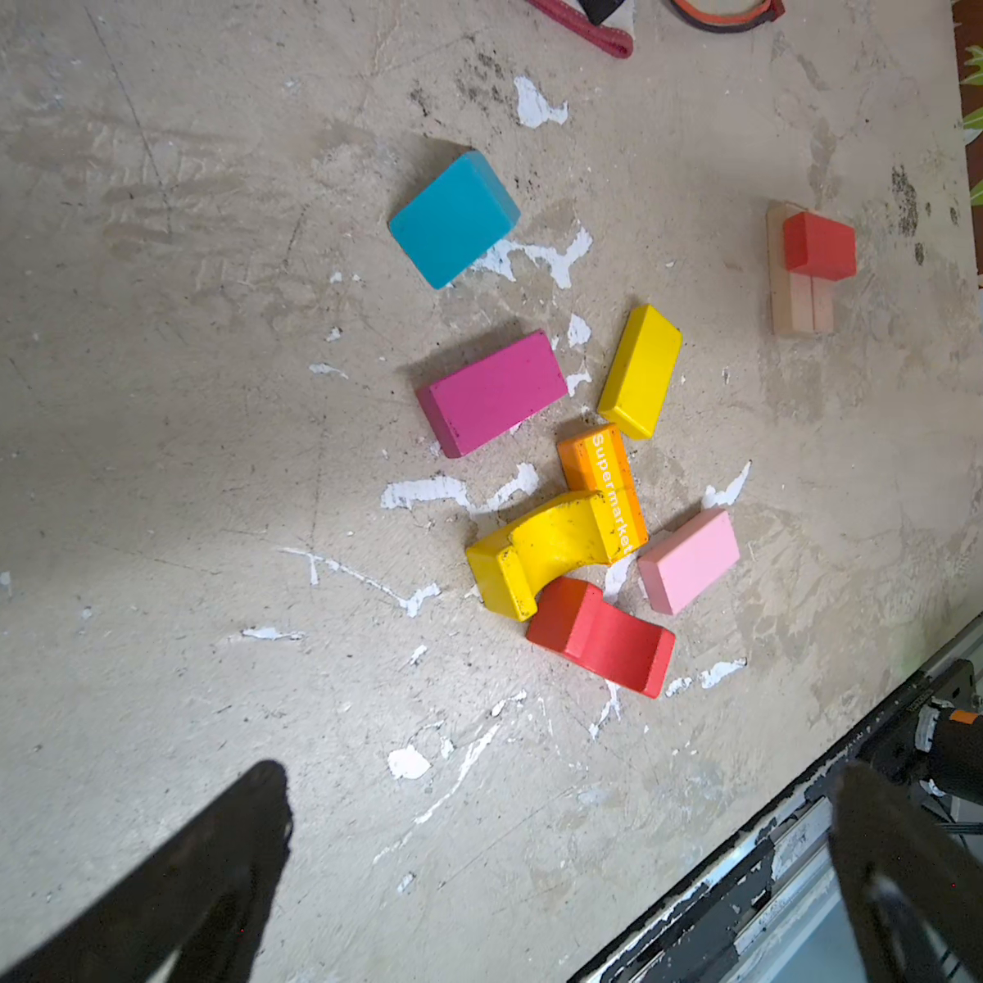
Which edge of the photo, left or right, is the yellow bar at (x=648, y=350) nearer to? right
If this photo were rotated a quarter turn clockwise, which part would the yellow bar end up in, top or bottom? bottom
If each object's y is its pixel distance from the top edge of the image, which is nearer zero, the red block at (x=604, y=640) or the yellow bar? the yellow bar
